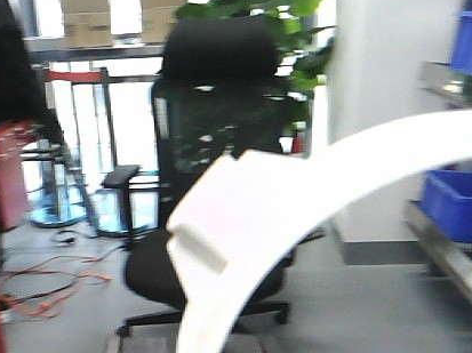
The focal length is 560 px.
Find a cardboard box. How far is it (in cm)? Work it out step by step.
Location: (86, 3)
Edges: (63, 17), (109, 12)
Apparent size = sqrt((109 - 63)^2 + (17 - 12)^2) = 46 px
Actual size ≈ 21.4 cm
Depth = focal length * actual size / apparent size = 560 * 21.4 / 46 = 260.5 cm
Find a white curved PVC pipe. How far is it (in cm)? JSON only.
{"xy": [281, 194], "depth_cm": 8.9}
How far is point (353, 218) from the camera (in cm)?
232.9
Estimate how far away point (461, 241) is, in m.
1.81
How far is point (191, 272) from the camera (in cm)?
10.6
